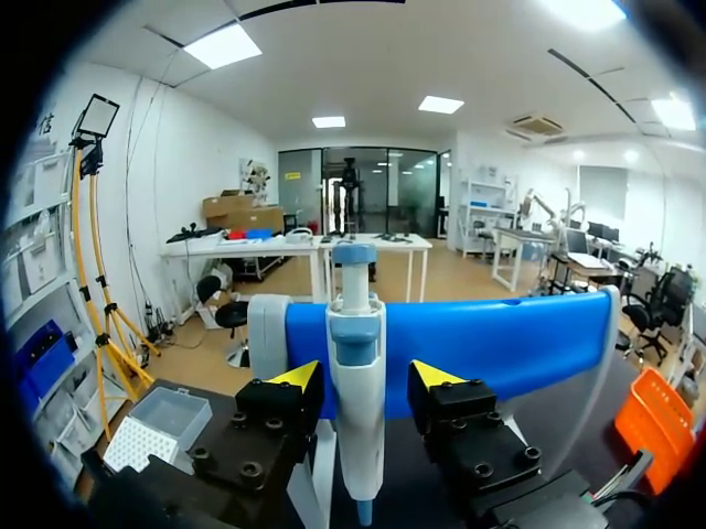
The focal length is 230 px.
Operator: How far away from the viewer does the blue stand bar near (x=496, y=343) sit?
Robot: 11.8 cm.
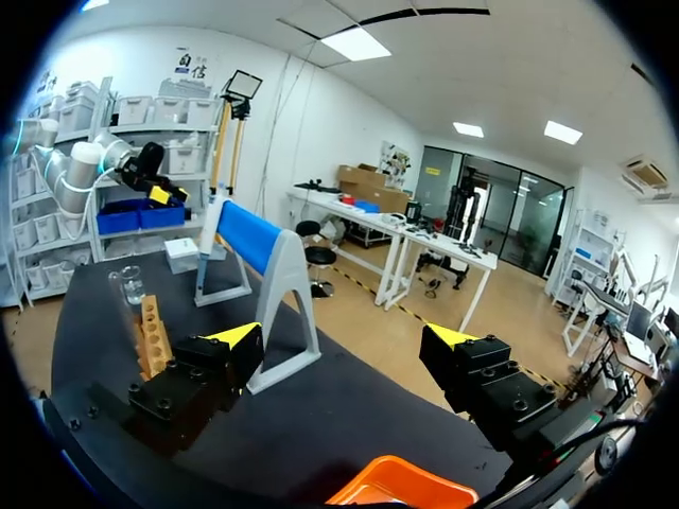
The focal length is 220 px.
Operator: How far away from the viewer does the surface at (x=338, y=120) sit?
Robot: 308.6 cm.
